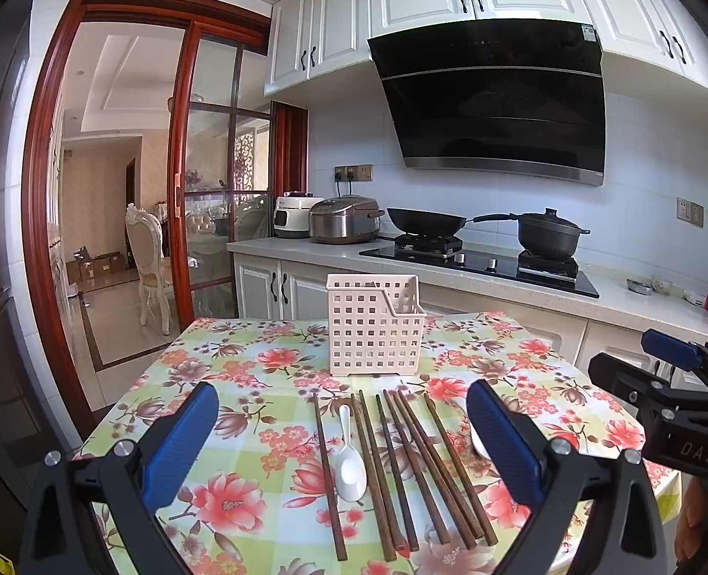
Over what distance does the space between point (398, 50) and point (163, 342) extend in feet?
8.096

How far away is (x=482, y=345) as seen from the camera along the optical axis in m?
0.578

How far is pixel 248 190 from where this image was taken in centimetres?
165.6

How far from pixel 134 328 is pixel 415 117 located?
277.1 centimetres

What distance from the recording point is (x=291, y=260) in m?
1.188

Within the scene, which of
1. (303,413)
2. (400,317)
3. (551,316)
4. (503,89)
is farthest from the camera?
(503,89)

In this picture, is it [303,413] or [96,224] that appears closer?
[303,413]

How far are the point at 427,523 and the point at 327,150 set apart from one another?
1820 mm

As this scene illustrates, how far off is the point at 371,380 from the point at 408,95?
3.726 ft

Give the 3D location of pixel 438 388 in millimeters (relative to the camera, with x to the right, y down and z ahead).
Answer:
(131, 154, 431)

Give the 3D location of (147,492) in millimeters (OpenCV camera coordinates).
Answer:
(-55, 54, 52)

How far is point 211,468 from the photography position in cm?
25.8

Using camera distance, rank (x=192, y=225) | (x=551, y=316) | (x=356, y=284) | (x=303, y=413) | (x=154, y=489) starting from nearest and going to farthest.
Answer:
(x=154, y=489) → (x=303, y=413) → (x=356, y=284) → (x=551, y=316) → (x=192, y=225)

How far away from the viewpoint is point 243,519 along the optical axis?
0.202m

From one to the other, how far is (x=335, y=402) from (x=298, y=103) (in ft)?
5.768

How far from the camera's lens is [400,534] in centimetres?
19.7

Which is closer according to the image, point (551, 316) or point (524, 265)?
point (551, 316)

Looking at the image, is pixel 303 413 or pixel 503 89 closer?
pixel 303 413

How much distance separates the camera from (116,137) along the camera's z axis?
10.711 feet

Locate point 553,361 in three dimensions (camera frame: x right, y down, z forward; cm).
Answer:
(40.1, 14.4, 49.3)

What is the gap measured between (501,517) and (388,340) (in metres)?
0.300

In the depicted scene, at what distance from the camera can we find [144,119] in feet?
10.863

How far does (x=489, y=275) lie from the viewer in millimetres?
792
